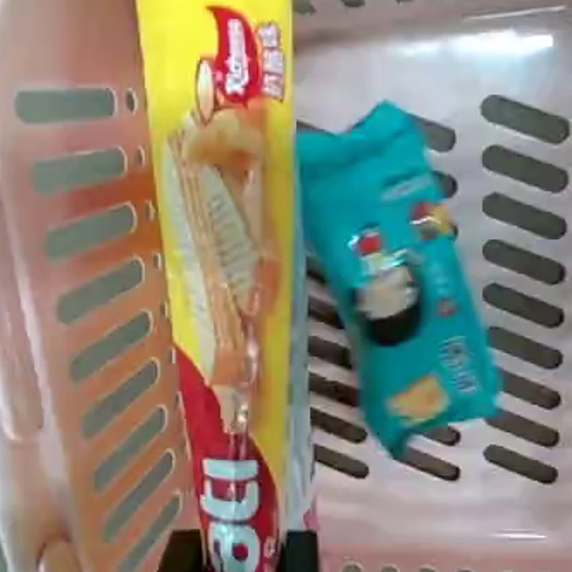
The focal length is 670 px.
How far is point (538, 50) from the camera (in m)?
0.24
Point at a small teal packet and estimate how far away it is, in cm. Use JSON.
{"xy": [379, 231], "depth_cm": 24.0}
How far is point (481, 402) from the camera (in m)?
0.26
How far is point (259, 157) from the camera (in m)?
0.11
